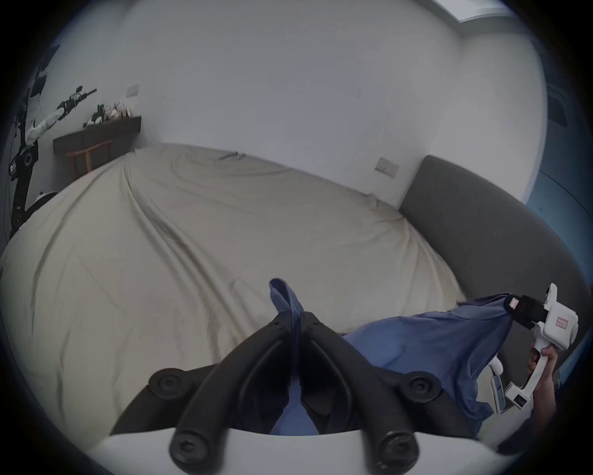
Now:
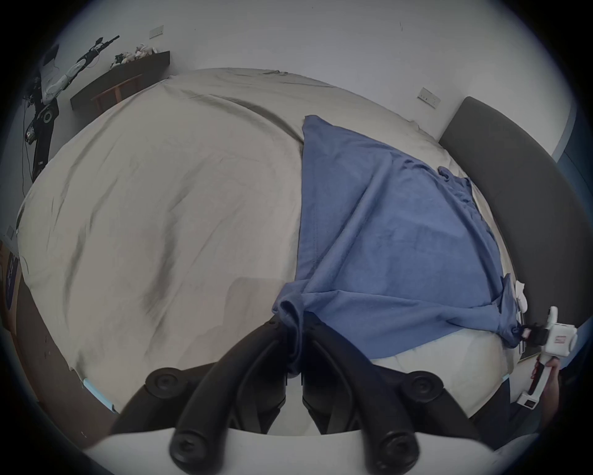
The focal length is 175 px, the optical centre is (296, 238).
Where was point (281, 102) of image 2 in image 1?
[216, 220]
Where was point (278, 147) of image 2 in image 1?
[191, 316]
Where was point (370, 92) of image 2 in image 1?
[326, 172]
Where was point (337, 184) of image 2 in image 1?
hidden
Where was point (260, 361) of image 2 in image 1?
on the gripper
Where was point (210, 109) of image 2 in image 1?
[141, 238]
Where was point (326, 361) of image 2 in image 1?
on the gripper
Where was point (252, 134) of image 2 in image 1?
[169, 294]
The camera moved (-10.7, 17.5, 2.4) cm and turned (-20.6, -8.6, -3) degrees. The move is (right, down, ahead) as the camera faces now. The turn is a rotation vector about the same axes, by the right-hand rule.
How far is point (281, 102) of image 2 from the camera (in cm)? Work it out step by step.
In image 1: (216, 220)
Lens distortion: too large to triangulate
Estimated depth ≈ 41.6 cm
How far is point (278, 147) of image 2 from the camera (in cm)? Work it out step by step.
In image 1: (191, 316)
Lens distortion: too large to triangulate
Estimated depth ≈ 26.6 cm
